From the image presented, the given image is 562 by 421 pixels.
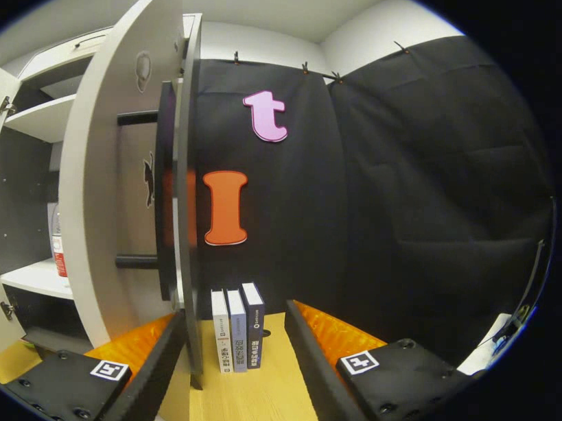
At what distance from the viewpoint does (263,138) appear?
33.53 inches

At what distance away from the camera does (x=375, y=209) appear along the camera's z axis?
899mm

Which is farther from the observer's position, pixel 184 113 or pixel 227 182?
pixel 227 182

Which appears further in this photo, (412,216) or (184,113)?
(412,216)

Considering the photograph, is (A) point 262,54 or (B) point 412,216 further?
(A) point 262,54

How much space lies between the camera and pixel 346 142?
0.998m

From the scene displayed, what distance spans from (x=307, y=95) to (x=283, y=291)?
40.96 inches

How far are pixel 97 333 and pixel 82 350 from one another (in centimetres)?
48.9

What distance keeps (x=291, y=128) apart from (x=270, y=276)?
0.715 m

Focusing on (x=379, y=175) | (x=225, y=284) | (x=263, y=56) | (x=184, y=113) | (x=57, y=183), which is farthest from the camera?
(x=263, y=56)

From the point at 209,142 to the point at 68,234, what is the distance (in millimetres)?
781

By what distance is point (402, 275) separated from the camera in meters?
0.780

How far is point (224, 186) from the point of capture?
72.9 centimetres

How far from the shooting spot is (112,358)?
0.055 metres

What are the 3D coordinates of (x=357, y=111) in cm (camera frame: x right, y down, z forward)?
(40.9, -54.6, 94.5)

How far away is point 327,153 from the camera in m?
0.963

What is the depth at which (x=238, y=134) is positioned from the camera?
811 mm

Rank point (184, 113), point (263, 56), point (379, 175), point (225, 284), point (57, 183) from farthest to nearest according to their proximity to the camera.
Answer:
point (263, 56)
point (379, 175)
point (225, 284)
point (57, 183)
point (184, 113)

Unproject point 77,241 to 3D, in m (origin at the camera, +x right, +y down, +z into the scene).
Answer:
(-0.088, 0.016, 0.064)

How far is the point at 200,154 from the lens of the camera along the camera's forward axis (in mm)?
741

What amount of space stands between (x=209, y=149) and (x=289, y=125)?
0.384 metres

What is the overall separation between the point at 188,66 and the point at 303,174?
68.4 cm

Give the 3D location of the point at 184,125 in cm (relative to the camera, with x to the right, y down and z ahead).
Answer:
(-13.6, -14.8, 28.3)
